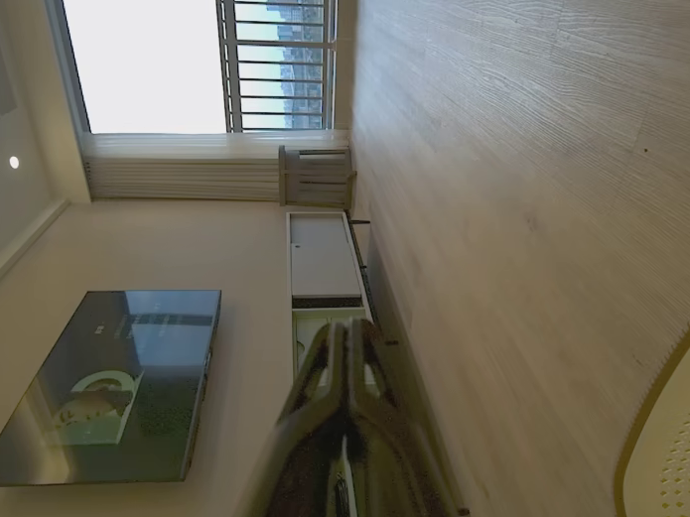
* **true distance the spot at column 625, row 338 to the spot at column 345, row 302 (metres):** 1.50
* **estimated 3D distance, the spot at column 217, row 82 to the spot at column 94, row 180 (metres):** 1.33
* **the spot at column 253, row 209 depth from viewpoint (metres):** 4.01
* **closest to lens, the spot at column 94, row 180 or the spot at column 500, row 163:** spot at column 500, row 163
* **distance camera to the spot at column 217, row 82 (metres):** 4.21
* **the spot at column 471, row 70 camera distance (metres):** 1.31
